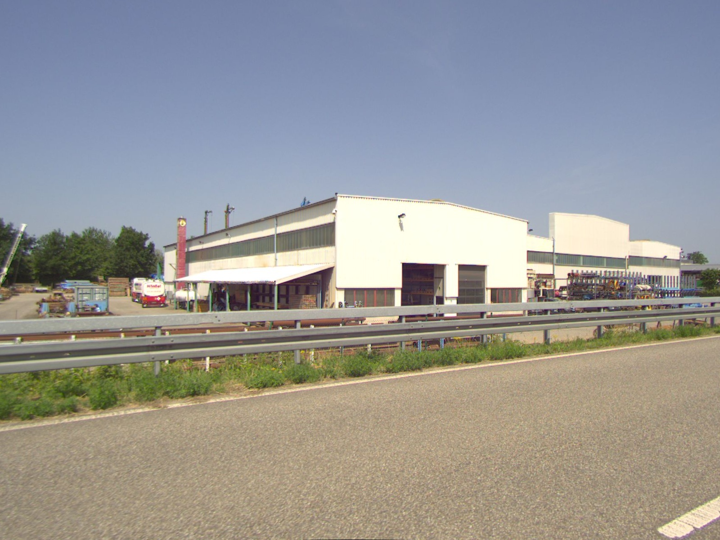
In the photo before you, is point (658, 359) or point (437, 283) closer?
point (658, 359)

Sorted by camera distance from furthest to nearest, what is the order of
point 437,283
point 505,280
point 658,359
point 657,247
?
point 657,247 → point 505,280 → point 437,283 → point 658,359

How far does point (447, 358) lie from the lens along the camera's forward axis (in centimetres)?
726

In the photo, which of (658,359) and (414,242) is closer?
(658,359)

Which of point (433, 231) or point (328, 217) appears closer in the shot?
point (328, 217)

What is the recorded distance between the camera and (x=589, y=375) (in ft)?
20.5

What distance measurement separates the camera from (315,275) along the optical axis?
2944 centimetres

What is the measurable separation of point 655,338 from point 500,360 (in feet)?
17.0

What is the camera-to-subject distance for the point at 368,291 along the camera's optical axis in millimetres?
30670

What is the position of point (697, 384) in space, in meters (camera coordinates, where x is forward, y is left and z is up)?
(6.02, -4.56, -1.48)

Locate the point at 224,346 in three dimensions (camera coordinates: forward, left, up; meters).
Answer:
(5.95, 1.83, -0.99)

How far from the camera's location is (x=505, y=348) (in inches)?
314

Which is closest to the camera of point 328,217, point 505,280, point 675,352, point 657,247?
point 675,352

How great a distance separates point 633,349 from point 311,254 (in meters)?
24.7

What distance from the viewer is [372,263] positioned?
30.6 meters

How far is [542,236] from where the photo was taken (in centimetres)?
5757

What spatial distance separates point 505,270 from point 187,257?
41831 millimetres

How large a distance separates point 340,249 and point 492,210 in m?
15.7

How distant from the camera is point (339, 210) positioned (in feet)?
95.5

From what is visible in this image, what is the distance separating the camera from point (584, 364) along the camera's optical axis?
700cm

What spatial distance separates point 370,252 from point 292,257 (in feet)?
22.2

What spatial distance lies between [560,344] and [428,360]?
11.3ft

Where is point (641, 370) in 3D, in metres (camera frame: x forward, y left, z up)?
(6.77, -4.28, -1.47)
